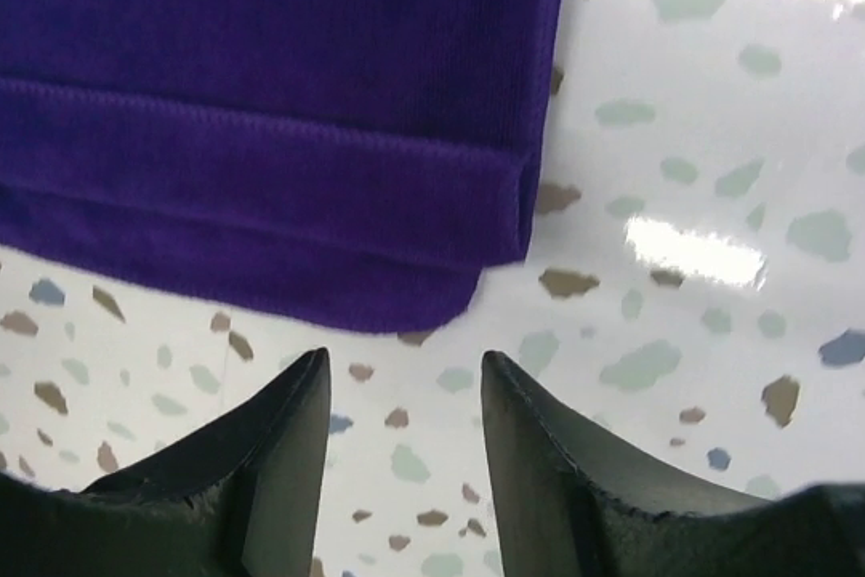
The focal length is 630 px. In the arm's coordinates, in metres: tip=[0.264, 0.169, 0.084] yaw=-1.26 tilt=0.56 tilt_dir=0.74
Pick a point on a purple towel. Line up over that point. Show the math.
Purple towel: pixel (263, 103)
Where the gripper would land: (456, 272)
Error right in the image ≈ -0.065 m
Error up in the image ≈ 0.053 m
Image right, in the arm's axes = (cos(yaw), sin(yaw)) = (cos(-1.26), sin(-1.26)) = (0.306, -0.952)
Image up, in the arm's axes = (-sin(yaw), cos(yaw)) = (0.952, 0.306)
Move = error right × image right + error up × image up = -0.065 × (0.306, -0.952) + 0.053 × (0.952, 0.306) = (0.031, 0.078) m
Goal = tip + move = (0.264, 0.169) + (0.031, 0.078) = (0.295, 0.247) m
Distance to move = √(0.031² + 0.078²) = 0.084 m
Lined up to begin with (within 0.02 m)? 0.084 ≥ 0.02, so no
